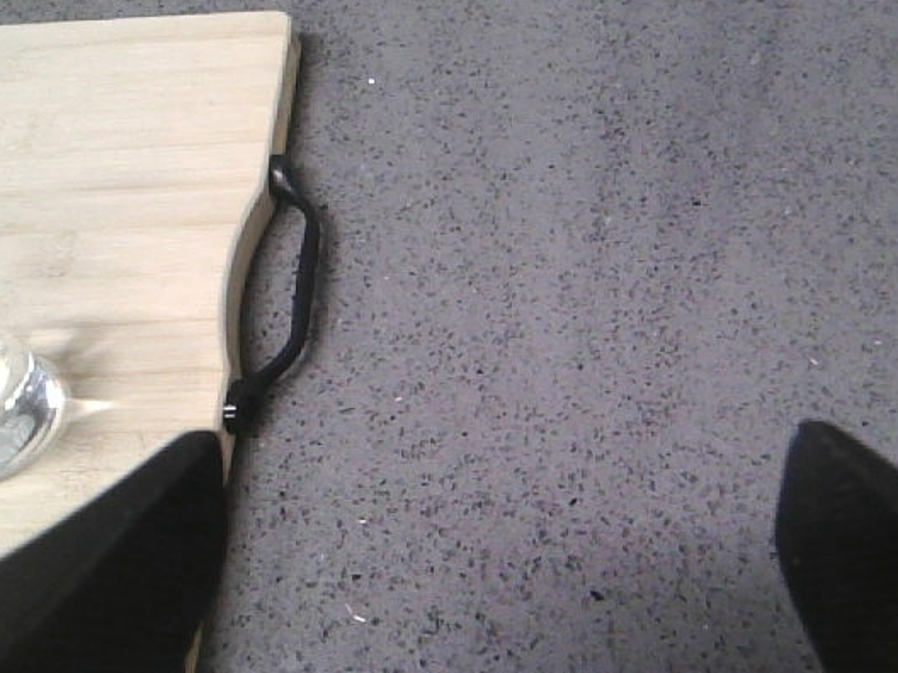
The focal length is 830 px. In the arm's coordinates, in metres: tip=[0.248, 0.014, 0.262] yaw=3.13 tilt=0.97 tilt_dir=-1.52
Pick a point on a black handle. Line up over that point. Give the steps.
Black handle: pixel (245, 391)
Spot straight below the gripper: (573, 667)
Offset right in the picture ≈ -0.101 m
Offset up in the picture ≈ 0.085 m
Picture right, in the arm's axes = (cos(yaw), sin(yaw)) = (cos(3.13), sin(3.13)) = (-1.000, 0.012)
Picture up, in the arm's axes = (-sin(yaw), cos(yaw)) = (-0.012, -1.000)
Move = offset right × picture right + offset up × picture up = -0.101 × (-1.000, 0.012) + 0.085 × (-0.012, -1.000) = (0.100, -0.086) m
New position = tip + move = (0.248, 0.014) + (0.100, -0.086) = (0.348, -0.072) m
Distance to move = √(0.100² + (-0.086)²) = 0.132 m
Lined up before the move (within 0.02 m)? 0.132 ≥ 0.02, so no
